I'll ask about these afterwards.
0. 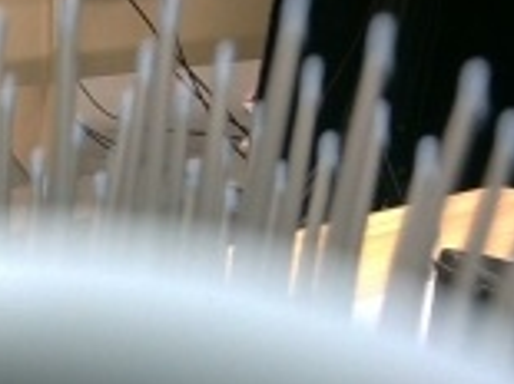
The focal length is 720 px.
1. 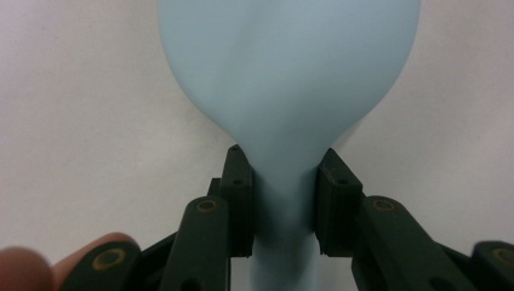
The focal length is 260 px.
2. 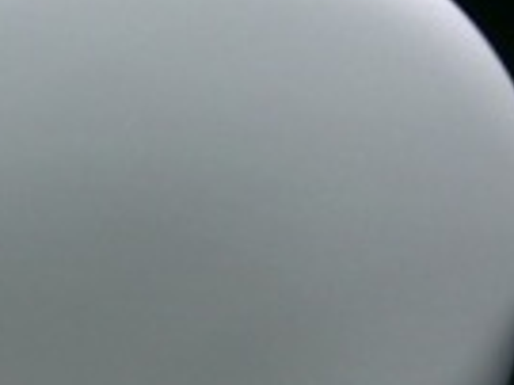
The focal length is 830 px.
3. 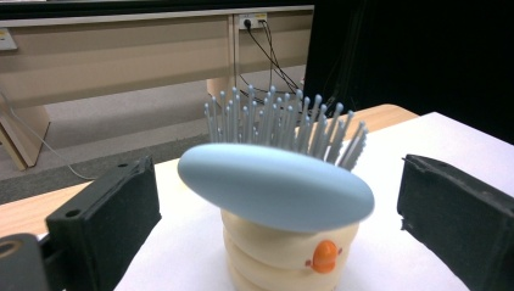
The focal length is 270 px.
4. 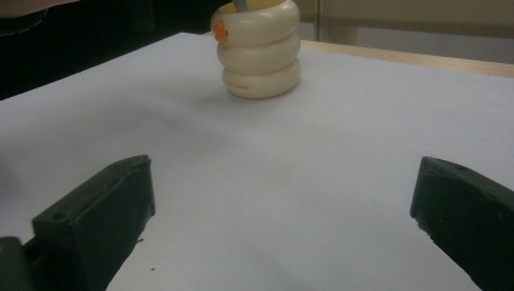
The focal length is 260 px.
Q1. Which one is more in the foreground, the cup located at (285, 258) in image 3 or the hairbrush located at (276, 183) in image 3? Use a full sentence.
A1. Comparing the cup located at (285, 258) in image 3 with the hairbrush located at (276, 183) in image 3, the nearer to the camera is the hairbrush.

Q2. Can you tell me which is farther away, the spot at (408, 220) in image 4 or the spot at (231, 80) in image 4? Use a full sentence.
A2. In terms of distance to the camera, between the spot at (408, 220) in image 4 and the spot at (231, 80) in image 4 the larger belongs to the spot at (231, 80) in image 4.

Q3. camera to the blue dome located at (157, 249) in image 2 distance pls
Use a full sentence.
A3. From the lens, the blue dome located at (157, 249) in image 2 is about 7 centimetres away.

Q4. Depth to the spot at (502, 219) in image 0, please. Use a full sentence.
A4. The distance between the lens and the spot at (502, 219) in image 0 is 56 centimetres.

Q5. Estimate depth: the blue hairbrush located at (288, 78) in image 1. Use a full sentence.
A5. The distance from the camera to the blue hairbrush located at (288, 78) in image 1 is 7 centimetres.

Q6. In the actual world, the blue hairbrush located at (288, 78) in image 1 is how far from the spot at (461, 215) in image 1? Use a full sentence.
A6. The estimated distance from the spot at (461, 215) in image 1 to the blue hairbrush located at (288, 78) in image 1 is 10 centimetres.

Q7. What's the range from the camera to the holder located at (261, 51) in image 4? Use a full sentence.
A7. The depth at the holder located at (261, 51) in image 4 is 29 centimetres.

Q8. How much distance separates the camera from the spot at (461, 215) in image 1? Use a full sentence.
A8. The z-distance from the camera to the spot at (461, 215) in image 1 is 11 centimetres.

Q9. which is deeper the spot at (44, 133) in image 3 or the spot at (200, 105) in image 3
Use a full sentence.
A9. Given the spot at (44, 133) in image 3 and the spot at (200, 105) in image 3, the farther one from the lens is the spot at (200, 105) in image 3.

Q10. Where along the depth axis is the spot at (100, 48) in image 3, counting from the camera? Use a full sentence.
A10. Looking through the camera, the spot at (100, 48) in image 3 is about 132 centimetres away.

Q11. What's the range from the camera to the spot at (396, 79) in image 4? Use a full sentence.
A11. The z-distance from the camera to the spot at (396, 79) in image 4 is 33 centimetres.

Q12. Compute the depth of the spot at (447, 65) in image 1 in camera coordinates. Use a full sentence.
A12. The z-distance from the camera to the spot at (447, 65) in image 1 is 10 centimetres.

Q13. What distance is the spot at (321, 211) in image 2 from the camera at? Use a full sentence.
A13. The depth at the spot at (321, 211) in image 2 is 7 centimetres.

